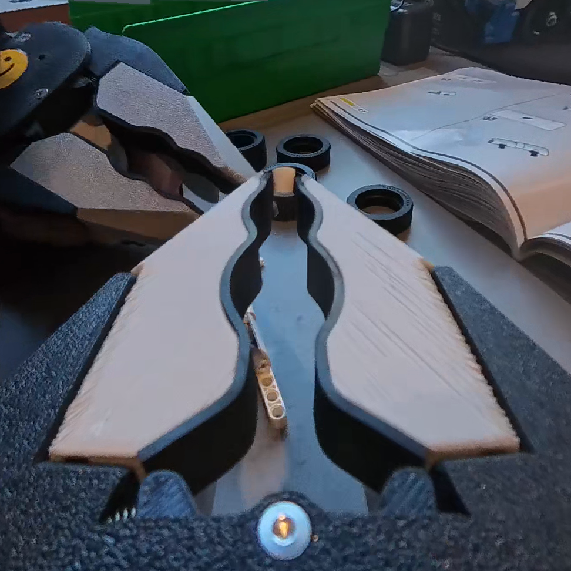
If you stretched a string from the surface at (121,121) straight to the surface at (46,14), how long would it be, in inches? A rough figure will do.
20 inches

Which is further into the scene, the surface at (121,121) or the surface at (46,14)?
I'd go with the surface at (46,14).

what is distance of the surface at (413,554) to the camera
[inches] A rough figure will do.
Approximately 2 inches.

